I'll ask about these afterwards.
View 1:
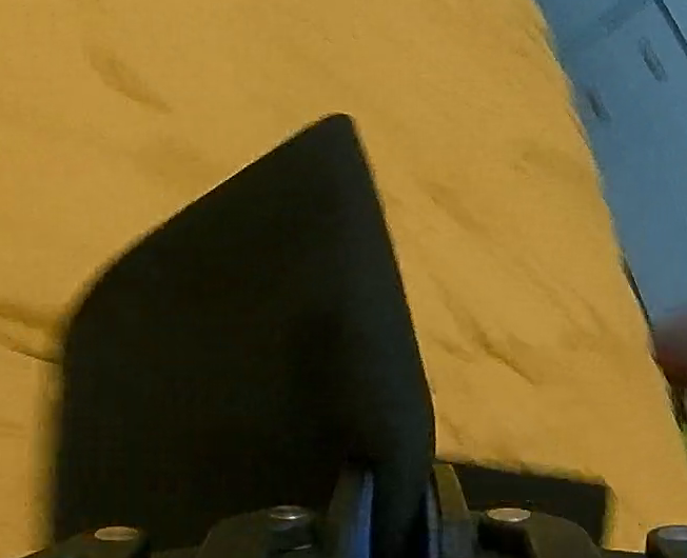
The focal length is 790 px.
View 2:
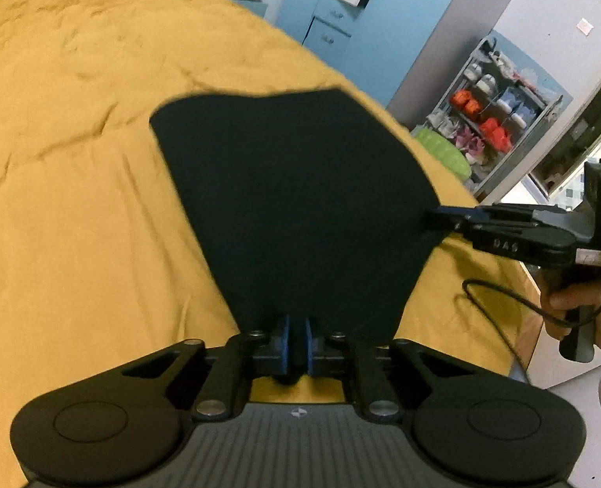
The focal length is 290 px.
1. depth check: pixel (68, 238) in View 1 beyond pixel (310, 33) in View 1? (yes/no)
no
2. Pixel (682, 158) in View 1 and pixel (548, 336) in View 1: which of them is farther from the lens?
pixel (682, 158) in View 1
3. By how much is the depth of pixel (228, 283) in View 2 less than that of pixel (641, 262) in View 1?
137.6 centimetres
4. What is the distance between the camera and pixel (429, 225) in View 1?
47.0 centimetres
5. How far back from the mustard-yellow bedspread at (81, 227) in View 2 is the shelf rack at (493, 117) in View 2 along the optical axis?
90.8 centimetres
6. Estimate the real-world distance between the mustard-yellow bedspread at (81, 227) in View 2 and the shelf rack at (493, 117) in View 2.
152.7 centimetres
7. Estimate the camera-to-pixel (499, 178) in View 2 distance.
121.6 centimetres
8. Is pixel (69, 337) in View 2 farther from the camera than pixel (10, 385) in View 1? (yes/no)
no
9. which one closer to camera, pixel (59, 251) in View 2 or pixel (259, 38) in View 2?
pixel (59, 251) in View 2
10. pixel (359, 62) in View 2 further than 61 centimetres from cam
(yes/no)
yes
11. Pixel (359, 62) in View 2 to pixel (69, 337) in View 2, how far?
157.1 centimetres
